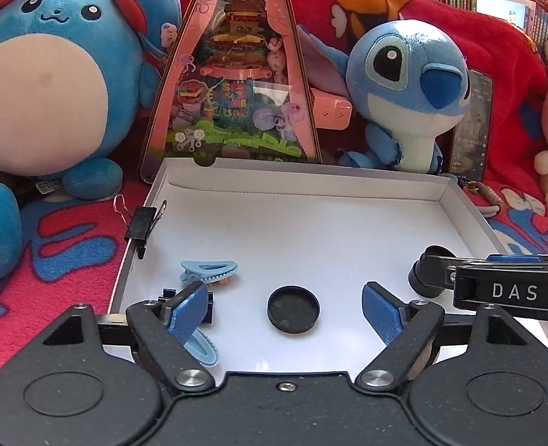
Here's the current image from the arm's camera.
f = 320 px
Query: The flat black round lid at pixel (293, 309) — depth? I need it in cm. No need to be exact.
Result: about 20 cm
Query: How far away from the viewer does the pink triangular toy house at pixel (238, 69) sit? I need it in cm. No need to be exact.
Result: about 25 cm
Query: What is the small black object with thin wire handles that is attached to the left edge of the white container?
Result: A binder clip
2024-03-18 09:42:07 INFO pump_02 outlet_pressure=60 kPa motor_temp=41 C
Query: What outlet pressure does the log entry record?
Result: The log entry records an outlet pressure of 60 kPa.
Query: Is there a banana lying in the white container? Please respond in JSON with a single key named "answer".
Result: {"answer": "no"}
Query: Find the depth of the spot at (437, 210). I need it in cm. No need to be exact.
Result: about 31 cm
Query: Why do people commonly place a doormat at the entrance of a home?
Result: A doormat allows people to wipe dirt and moisture from their shoes before they enter.
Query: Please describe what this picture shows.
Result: The picture shows a dark two-fingered gripper over a shallow white box holding a few small items, with blue plush toys and a triangular pink toy behind it on a colourful red blanket.
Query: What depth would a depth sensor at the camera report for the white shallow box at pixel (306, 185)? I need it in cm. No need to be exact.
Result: about 30 cm
